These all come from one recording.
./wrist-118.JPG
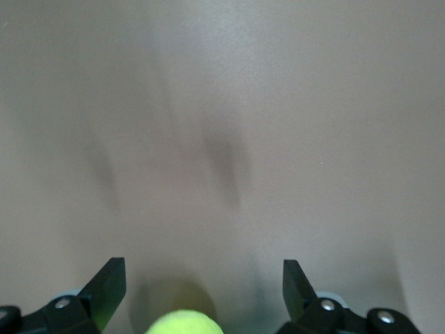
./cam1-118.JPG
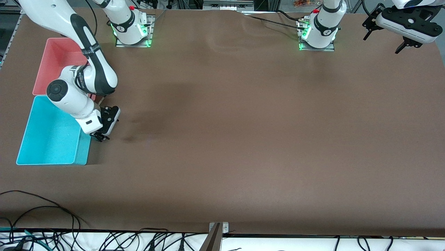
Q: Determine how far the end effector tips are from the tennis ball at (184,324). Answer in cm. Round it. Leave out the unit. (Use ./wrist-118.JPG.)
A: 7
